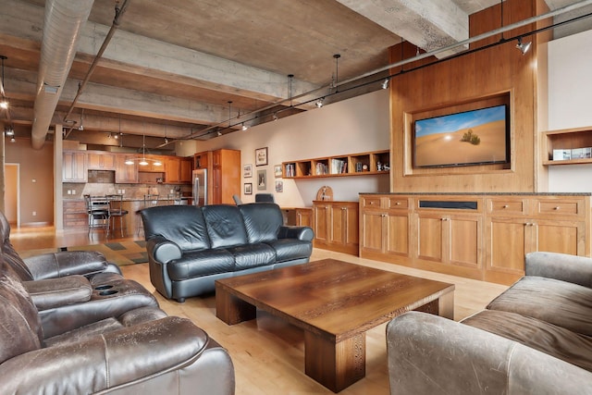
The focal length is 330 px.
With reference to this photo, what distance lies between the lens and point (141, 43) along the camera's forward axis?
16.4 feet

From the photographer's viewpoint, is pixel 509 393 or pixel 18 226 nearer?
pixel 509 393

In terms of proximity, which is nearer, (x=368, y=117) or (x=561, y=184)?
(x=561, y=184)

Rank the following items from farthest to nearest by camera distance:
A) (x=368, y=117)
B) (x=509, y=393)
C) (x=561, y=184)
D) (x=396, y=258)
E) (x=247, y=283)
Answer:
(x=368, y=117), (x=396, y=258), (x=561, y=184), (x=247, y=283), (x=509, y=393)

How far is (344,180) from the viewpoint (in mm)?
6598

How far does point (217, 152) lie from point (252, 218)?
584 centimetres

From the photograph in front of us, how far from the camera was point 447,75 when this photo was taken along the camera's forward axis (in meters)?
4.65

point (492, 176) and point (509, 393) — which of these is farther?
point (492, 176)

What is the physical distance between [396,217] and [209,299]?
9.80 ft

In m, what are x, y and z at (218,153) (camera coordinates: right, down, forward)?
(-2.28, -1.31, 9.84)

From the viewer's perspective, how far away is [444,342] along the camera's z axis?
1.08 m

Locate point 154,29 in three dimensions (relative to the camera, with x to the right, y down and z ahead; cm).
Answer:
(-203, -242, 479)

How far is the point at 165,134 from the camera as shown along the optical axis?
11.1 m

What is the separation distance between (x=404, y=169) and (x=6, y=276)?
489cm

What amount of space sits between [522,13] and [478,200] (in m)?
2.26

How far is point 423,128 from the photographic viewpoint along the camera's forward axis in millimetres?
5074

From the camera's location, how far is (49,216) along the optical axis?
38.5 ft

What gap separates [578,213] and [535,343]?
2.83 meters

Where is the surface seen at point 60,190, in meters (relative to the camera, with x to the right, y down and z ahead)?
(-6.60, -0.21, 9.33)

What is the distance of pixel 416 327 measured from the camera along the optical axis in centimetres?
116

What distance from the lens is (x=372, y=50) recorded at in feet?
18.1

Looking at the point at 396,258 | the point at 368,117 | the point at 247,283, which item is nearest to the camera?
the point at 247,283

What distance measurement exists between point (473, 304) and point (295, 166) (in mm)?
5023
